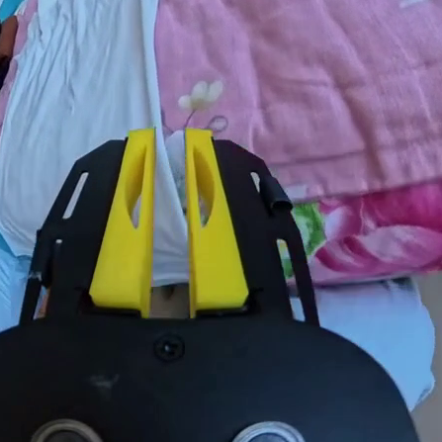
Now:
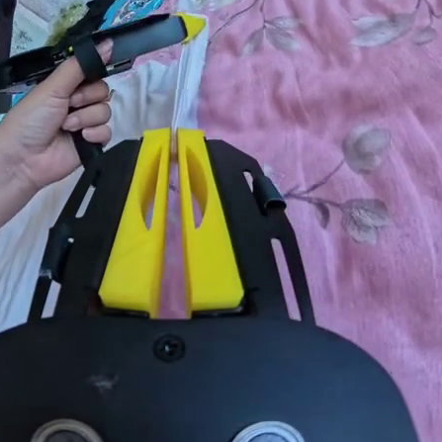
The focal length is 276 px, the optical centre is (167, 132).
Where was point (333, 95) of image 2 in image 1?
out of view
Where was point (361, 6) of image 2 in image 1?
out of view
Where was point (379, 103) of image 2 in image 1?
out of view
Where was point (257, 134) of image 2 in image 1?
out of view
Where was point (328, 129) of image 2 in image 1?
out of view
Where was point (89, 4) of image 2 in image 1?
out of view
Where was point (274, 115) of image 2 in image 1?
out of view
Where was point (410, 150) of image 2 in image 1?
out of view
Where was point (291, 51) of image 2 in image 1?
out of view
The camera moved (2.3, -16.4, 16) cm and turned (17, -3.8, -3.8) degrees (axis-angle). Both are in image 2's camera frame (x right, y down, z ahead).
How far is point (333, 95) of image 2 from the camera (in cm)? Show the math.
Same point in image 1: out of view, so can't triangulate
Estimated depth: about 15.2 cm
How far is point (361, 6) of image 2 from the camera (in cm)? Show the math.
Same point in image 1: out of view, so can't triangulate
Estimated depth: about 16.8 cm
